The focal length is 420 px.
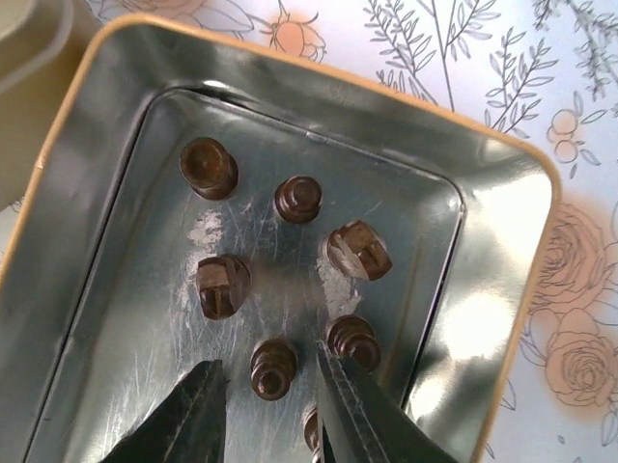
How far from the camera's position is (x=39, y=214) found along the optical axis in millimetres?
93

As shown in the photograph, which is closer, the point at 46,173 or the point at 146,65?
the point at 46,173

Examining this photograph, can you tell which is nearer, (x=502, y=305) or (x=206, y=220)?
(x=502, y=305)

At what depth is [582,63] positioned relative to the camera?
0.157 m

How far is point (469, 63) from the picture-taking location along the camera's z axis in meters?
0.153

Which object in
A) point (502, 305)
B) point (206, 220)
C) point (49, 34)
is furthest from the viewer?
point (206, 220)

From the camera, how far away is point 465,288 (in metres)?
0.135

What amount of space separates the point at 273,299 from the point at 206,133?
0.200 feet

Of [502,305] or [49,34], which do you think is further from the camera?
[502,305]

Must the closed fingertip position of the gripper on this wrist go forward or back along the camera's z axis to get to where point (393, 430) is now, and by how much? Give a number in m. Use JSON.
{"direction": "back", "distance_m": 0.033}

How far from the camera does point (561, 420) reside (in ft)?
0.500

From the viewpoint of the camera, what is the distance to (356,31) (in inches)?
5.85

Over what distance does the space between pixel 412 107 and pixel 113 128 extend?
0.085 metres

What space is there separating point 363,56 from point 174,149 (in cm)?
7.4

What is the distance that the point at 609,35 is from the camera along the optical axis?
0.521ft

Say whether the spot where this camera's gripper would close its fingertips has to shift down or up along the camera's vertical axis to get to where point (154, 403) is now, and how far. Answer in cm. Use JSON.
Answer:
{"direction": "down", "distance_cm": 2.4}

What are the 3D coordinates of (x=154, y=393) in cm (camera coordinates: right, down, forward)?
(-5.3, 5.5, 13.5)

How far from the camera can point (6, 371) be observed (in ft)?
0.329

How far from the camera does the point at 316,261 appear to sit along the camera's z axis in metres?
0.142

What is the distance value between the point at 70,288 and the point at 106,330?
0.061ft

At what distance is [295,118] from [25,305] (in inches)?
3.83

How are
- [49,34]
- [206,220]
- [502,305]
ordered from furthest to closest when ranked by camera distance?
1. [206,220]
2. [502,305]
3. [49,34]

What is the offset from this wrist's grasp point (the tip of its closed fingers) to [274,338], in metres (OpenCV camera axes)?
(-0.005, 0.001, 0.045)

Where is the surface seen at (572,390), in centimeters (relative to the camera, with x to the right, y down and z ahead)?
(9.2, 5.6, 15.3)

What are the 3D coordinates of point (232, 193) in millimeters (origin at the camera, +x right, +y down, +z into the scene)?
(-26, -13, 140)

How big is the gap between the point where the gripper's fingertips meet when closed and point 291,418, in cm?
5.3

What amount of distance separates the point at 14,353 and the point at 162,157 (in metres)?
0.073
